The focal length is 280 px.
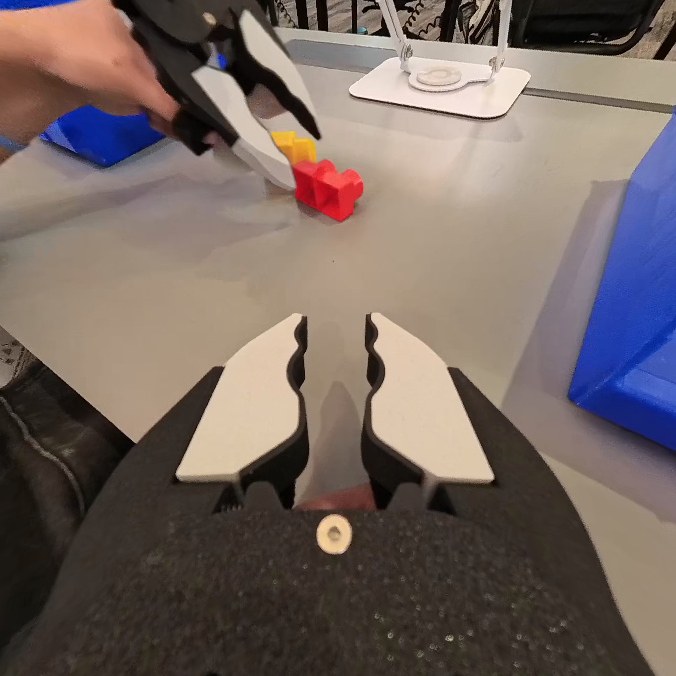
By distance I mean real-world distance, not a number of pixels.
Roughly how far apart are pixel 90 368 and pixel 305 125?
0.263 metres

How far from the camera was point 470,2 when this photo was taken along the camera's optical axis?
5.414 ft

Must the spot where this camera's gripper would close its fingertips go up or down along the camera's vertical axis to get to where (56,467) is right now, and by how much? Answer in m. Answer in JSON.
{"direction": "down", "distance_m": 0.104}

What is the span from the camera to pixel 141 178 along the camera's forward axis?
13.15 inches

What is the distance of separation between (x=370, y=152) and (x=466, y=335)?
0.260 m

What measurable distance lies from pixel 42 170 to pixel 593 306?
60.3 cm

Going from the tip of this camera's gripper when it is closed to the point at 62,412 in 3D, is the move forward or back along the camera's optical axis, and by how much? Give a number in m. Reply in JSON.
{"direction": "forward", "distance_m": 0.111}

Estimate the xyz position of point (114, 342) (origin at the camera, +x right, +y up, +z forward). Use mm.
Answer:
(-166, -3, 211)

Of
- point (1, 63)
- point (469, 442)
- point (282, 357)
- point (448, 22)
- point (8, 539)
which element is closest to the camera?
point (469, 442)

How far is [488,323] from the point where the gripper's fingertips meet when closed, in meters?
0.121

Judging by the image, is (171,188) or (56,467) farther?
(171,188)

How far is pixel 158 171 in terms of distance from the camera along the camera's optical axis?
0.339 meters

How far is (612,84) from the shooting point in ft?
1.253

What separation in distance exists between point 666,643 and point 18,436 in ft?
1.362

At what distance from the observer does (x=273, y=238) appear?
0.262 meters

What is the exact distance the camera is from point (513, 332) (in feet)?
0.636

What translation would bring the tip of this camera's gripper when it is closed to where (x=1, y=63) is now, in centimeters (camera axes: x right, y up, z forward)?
(-23.3, 18.1, 5.4)

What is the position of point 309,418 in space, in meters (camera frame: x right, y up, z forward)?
(-0.017, -0.049, 0.172)

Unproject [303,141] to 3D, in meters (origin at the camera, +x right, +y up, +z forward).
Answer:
(-0.036, 0.204, 0.295)

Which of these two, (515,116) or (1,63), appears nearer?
(1,63)

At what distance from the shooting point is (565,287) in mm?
211

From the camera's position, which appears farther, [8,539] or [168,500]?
[8,539]

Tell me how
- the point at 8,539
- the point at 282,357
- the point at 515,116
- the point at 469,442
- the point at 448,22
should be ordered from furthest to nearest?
the point at 448,22 > the point at 515,116 > the point at 8,539 > the point at 282,357 > the point at 469,442

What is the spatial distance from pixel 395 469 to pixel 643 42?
12.197 ft

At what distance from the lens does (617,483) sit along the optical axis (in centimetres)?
14.4

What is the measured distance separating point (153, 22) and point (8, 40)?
0.120 m

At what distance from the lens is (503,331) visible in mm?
195
